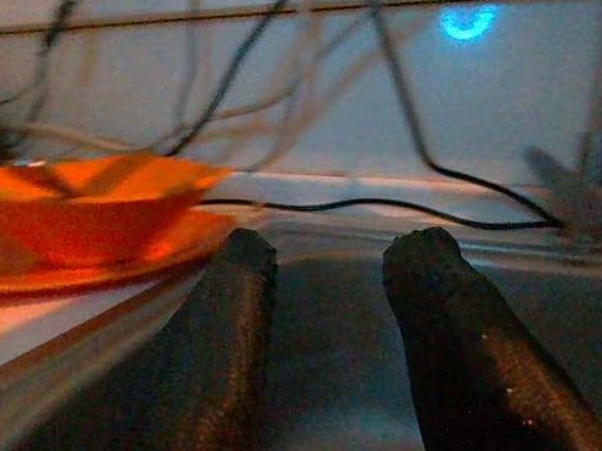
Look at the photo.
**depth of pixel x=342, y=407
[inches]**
I'd estimate 16.0 inches.

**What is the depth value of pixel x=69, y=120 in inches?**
I'd estimate 23.3 inches.

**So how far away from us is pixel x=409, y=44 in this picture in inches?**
I'd estimate 16.5 inches.

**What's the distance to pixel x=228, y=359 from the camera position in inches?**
Its depth is about 2.6 inches.

